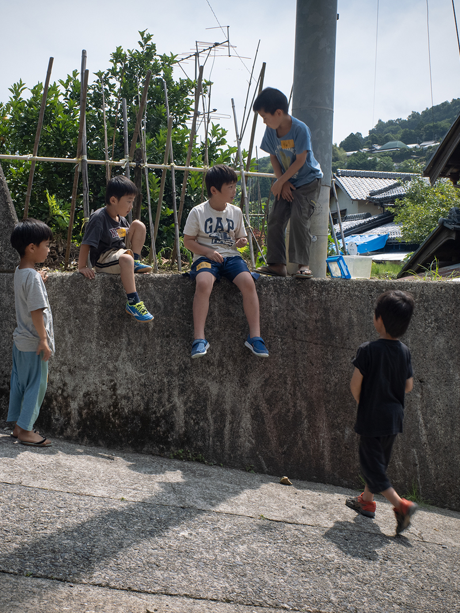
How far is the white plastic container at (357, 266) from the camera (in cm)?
485.2
